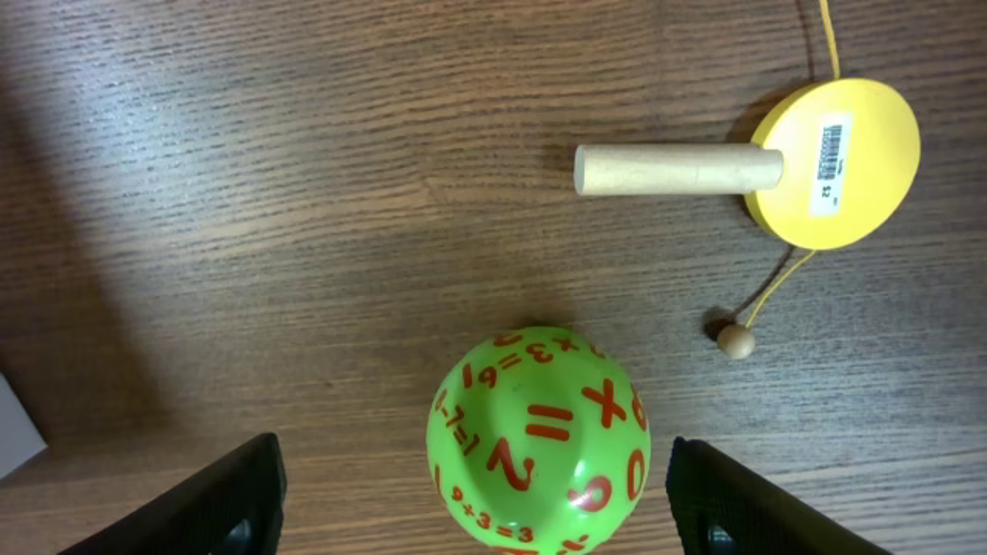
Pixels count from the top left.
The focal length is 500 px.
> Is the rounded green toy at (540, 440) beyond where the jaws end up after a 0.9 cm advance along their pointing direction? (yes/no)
yes
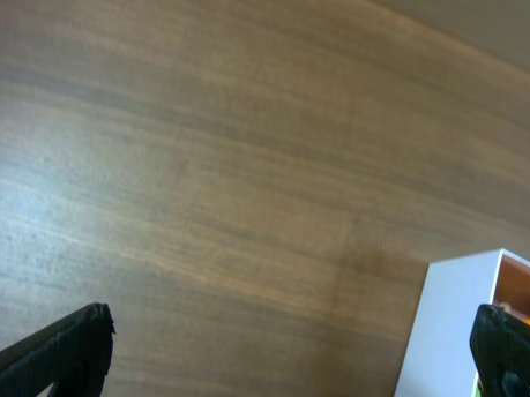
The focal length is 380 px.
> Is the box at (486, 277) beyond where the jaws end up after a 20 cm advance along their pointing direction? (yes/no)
no
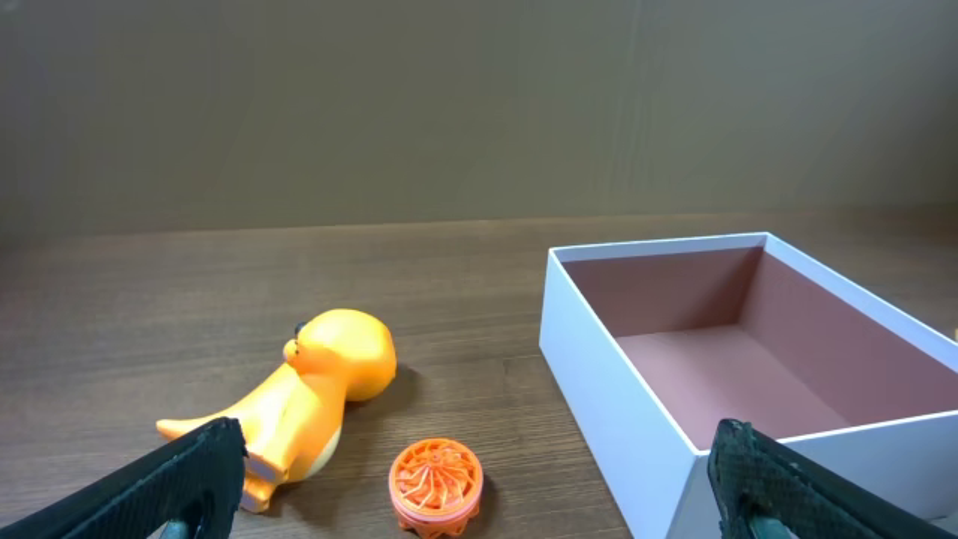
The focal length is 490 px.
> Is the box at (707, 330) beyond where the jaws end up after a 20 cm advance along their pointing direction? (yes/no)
yes
